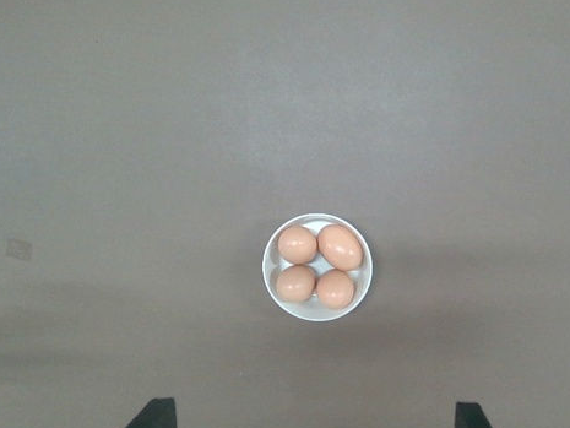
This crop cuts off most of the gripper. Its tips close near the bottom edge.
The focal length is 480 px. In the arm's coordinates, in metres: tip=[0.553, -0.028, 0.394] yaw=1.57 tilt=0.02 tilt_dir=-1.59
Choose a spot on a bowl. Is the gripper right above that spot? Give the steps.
Bowl: pixel (311, 309)
Where the gripper would land: (345, 258)
Gap right in the picture ~ -0.037 m
Gap up in the picture ~ -0.058 m
Picture right, in the arm's axes = (cos(yaw), sin(yaw)) = (cos(1.57), sin(1.57)) = (0.001, 1.000)
Picture up, in the arm's axes = (-sin(yaw), cos(yaw)) = (-1.000, 0.001)
Move = gap right * picture right + gap up * picture up = -0.037 * (0.001, 1.000) + (-0.058) * (-1.000, 0.001) = (0.058, -0.037) m
Goal = tip + move = (0.553, -0.028) + (0.058, -0.037) = (0.611, -0.065) m
Length of the move = sqrt(0.058**2 + (-0.037)**2) = 0.069 m
Lined up (within 0.02 m)? 0.069 >= 0.02, so no
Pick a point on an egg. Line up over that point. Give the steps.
Egg: pixel (338, 244)
Where the gripper would land: (345, 258)
Gap right in the picture ~ -0.006 m
Gap up in the picture ~ 0.015 m
Picture right, in the arm's axes = (cos(yaw), sin(yaw)) = (cos(1.57), sin(1.57)) = (0.001, 1.000)
Picture up, in the arm's axes = (-sin(yaw), cos(yaw)) = (-1.000, 0.001)
Move = gap right * picture right + gap up * picture up = -0.006 * (0.001, 1.000) + 0.015 * (-1.000, 0.001) = (-0.015, -0.006) m
Goal = tip + move = (0.553, -0.028) + (-0.015, -0.006) = (0.538, -0.034) m
Length of the move = sqrt((-0.015)**2 + (-0.006)**2) = 0.016 m
Lined up before moving (within 0.02 m)? 0.016 < 0.02, so yes
